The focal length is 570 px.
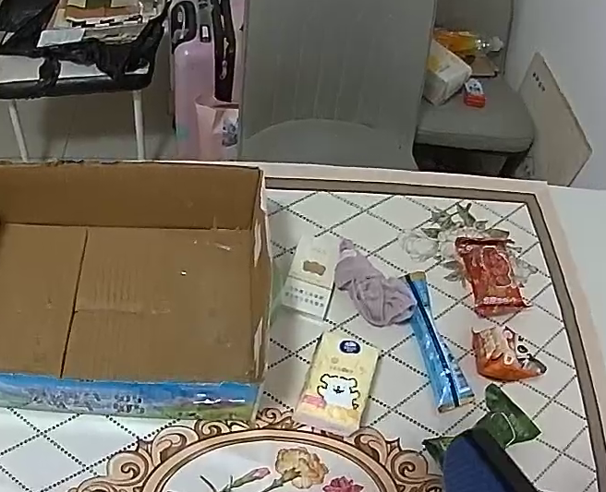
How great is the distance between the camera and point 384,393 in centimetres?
59.9

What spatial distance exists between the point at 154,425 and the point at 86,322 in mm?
140

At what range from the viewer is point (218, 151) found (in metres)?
1.375

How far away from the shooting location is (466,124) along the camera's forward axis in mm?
1329

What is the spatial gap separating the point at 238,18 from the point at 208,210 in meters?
0.897

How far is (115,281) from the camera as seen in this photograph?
24.43 inches

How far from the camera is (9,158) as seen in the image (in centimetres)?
161.6

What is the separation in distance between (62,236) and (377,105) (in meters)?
0.774

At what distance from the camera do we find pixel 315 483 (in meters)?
0.531

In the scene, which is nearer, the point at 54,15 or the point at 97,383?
the point at 97,383

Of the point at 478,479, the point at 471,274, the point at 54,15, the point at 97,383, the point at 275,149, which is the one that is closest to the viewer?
the point at 478,479

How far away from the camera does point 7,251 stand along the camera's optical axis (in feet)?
2.027

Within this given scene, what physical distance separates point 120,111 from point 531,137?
1.282 metres

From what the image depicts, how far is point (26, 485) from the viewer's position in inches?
18.82

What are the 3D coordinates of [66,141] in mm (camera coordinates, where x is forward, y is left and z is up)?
(1682, 746, 342)

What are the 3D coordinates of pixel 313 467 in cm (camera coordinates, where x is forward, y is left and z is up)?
(54.1, -1.6, -22.2)

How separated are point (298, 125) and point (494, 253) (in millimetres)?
641

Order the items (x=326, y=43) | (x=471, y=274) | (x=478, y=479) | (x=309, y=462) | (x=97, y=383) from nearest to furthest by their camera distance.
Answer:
(x=478, y=479) → (x=97, y=383) → (x=309, y=462) → (x=471, y=274) → (x=326, y=43)

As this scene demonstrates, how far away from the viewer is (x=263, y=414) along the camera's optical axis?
56.5 centimetres

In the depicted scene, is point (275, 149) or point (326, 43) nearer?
point (326, 43)

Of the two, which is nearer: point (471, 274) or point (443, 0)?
point (471, 274)

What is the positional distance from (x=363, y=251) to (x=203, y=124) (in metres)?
0.755

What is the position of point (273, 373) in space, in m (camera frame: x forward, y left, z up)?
(0.594, 0.029, -0.136)
